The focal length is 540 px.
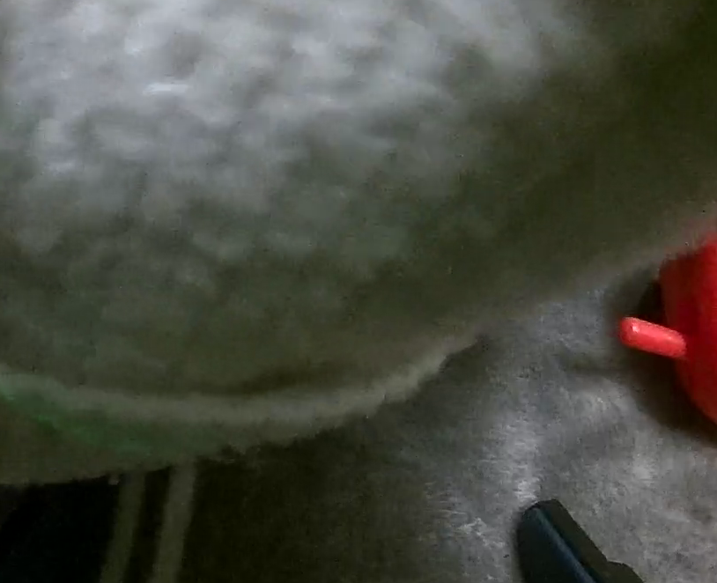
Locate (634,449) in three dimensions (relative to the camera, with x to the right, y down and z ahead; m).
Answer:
(0.065, 0.034, 0.112)

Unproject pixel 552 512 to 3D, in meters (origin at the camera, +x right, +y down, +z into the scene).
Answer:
(0.041, 0.043, 0.101)

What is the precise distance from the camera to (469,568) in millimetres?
99

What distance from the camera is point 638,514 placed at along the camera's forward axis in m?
0.105

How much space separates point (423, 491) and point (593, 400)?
46mm

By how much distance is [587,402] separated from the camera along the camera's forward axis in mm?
118

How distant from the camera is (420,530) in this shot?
0.337ft

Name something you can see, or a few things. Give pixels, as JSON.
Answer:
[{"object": "soft grey felt container", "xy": [108, 106]}]

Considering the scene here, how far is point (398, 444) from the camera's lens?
0.112 meters

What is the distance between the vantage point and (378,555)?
0.100 metres

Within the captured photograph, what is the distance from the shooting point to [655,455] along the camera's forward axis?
11.1 centimetres

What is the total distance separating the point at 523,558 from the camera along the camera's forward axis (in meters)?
0.101
